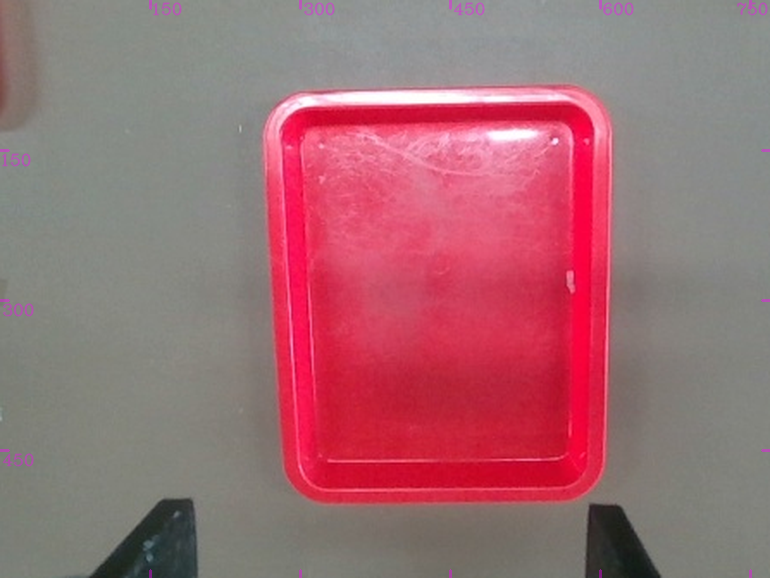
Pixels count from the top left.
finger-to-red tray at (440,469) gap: 41.9 cm.
